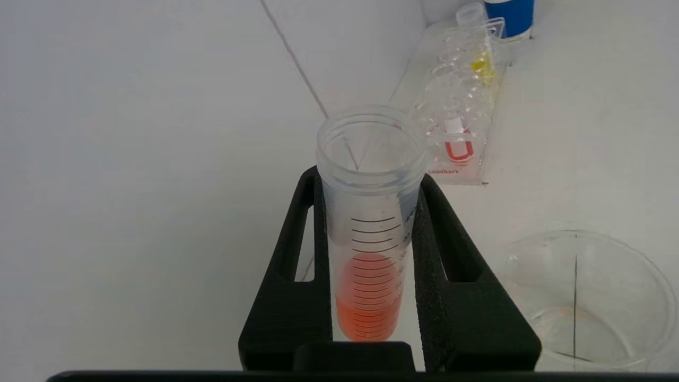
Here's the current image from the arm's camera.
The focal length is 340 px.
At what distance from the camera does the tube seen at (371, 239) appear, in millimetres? 114 mm.
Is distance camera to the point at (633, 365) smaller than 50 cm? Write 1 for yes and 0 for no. 1
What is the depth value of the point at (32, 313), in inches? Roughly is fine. 8 in.
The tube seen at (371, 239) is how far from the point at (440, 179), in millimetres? 305 mm.
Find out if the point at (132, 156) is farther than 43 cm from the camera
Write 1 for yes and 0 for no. 0
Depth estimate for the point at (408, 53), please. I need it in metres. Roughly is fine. 0.59 m.
